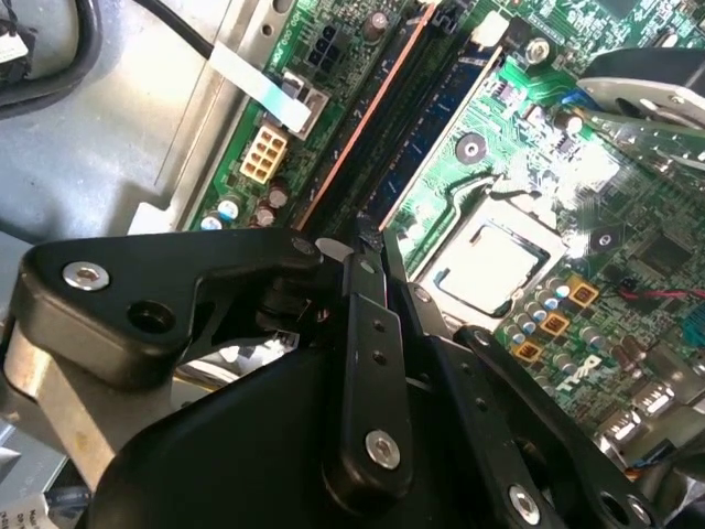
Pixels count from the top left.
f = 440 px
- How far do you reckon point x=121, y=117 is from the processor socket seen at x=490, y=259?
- approx. 16.2 cm
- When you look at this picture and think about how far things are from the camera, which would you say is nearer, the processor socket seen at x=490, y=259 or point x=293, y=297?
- point x=293, y=297
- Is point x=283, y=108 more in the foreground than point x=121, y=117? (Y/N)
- Y
